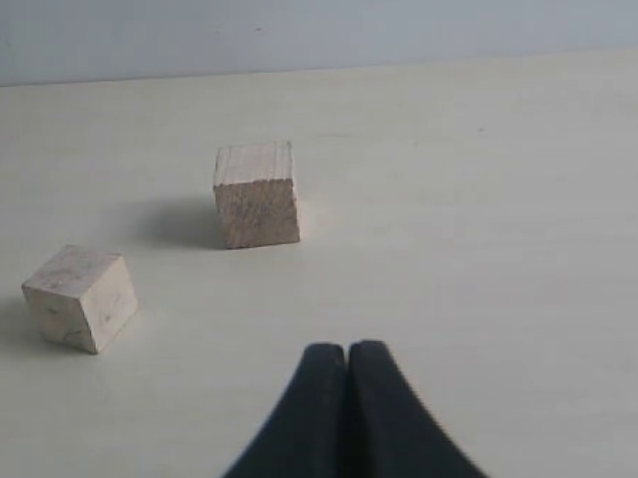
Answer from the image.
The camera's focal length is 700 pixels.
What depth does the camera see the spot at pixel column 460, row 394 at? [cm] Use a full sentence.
From the look of it, the spot at pixel column 460, row 394 is 34.6 cm from the camera.
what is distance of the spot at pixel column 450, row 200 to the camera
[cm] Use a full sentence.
In camera coordinates, the spot at pixel column 450, row 200 has a depth of 47.8 cm.
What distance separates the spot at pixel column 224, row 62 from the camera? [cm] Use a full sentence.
The estimated depth of the spot at pixel column 224, row 62 from the camera is 69.4 cm.
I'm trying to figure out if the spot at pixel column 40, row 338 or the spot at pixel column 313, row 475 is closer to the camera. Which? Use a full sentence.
When the spot at pixel column 40, row 338 and the spot at pixel column 313, row 475 are compared by distance to the camera, the closer is the spot at pixel column 313, row 475.
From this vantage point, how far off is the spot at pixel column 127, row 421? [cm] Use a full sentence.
From where the picture was taken, the spot at pixel column 127, row 421 is about 35.4 cm away.
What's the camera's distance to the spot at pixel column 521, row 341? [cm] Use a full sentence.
The depth at the spot at pixel column 521, row 341 is 36.9 cm.
